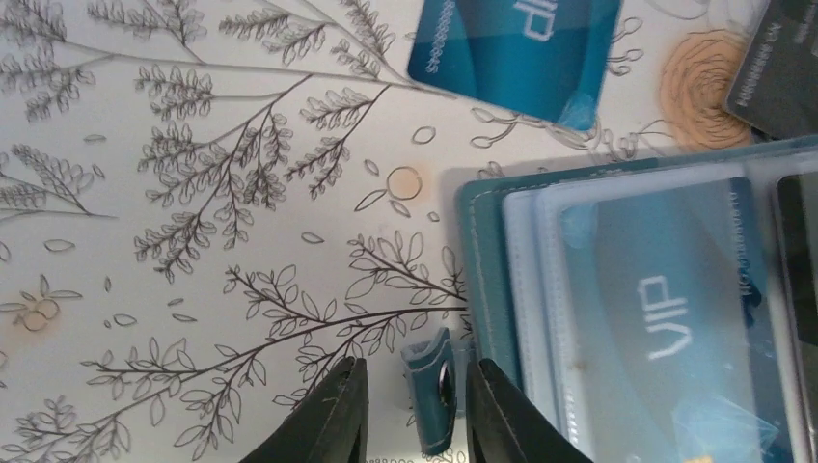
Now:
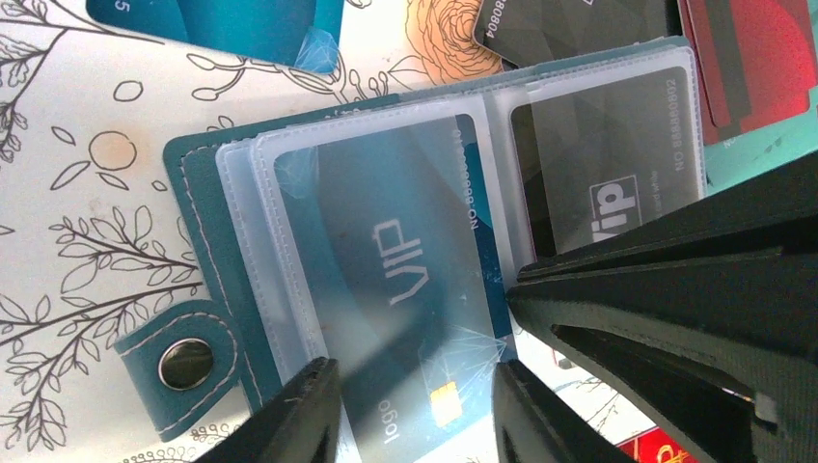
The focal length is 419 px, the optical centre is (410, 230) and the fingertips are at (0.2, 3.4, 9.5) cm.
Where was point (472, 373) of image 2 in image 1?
[733, 454]
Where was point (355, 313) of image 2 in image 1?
[614, 360]
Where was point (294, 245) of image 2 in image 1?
[567, 292]
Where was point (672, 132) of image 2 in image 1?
out of view
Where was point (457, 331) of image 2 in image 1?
[718, 402]
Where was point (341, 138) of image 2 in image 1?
[621, 196]
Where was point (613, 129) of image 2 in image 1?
out of view
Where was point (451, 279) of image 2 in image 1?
[716, 345]
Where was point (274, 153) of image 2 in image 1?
[560, 206]
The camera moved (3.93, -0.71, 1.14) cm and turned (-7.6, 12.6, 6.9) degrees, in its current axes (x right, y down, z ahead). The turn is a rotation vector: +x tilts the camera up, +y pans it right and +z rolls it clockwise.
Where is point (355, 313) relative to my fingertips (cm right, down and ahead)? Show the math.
In image 1: (614, 360)
Lens distortion: small
Without the rotation = (614, 360) rotated by (7.6, -12.6, -6.9) degrees = (515, 276)
Parallax in x = 515 − 355 = 160 px
Pixels from centre = 515 − 410 = 105 px
Depth = (focal length × move right − pixels from centre × move ahead) / parallax = (419 × 3.93 − 105 × 1.14) / 160 = (1646.67 − 119.7) / 160 = 1526.97 / 160 = 9.5 cm
Right of the camera = (x − centre x) × depth / focal length = (355 − 410) × 9.5 / 419 = -1.2 cm
Down from the camera = (y − centre y) × depth / focal length = (313 − 230) × 9.5 / 419 = 1.9 cm
From the fingertips = (right, down, depth) − fingertips = (-1.2, 1.9, 9.5) − (0.2, 3.4, 9.5) = (-1.4, -1.5, 0.0) cm
Between the fingers? maybe
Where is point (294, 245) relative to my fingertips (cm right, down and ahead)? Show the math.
In image 1: (567, 292)
Lens distortion: small
Without the rotation = (567, 292) rotated by (7.6, -12.6, -6.9) degrees = (470, 221)
Parallax in x = 470 − 294 = 176 px
Pixels from centre = 470 − 410 = 60 px
Depth = (focal length × move right − pixels from centre × move ahead) / parallax = (419 × 3.93 − 60 × 1.14) / 176 = (1646.67 − 68.4) / 176 = 1578.27 / 176 = 9.0 cm
Right of the camera = (x − centre x) × depth / focal length = (294 − 410) × 9.0 / 419 = -2.5 cm
Down from the camera = (y − centre y) × depth / focal length = (245 − 230) × 9.0 / 419 = 0.3 cm
From the fingertips = (right, down, depth) − fingertips = (-2.5, 0.3, 9.0) − (0.2, 3.4, 9.5) = (-2.7, -3.1, -0.5) cm
Between the fingers? no
